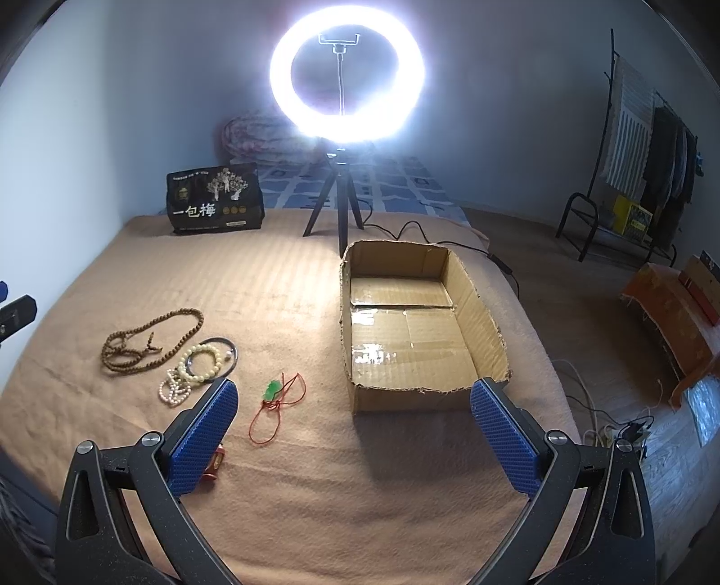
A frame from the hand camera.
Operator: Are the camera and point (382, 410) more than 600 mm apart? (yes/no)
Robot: no
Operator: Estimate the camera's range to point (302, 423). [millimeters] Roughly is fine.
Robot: The image puts point (302, 423) at a depth of 263 mm.
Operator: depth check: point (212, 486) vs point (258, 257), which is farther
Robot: Ranking point (212, 486) and point (258, 257) by depth, the farther comes out as point (258, 257).
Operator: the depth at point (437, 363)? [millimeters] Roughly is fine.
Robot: The depth of point (437, 363) is 321 mm.
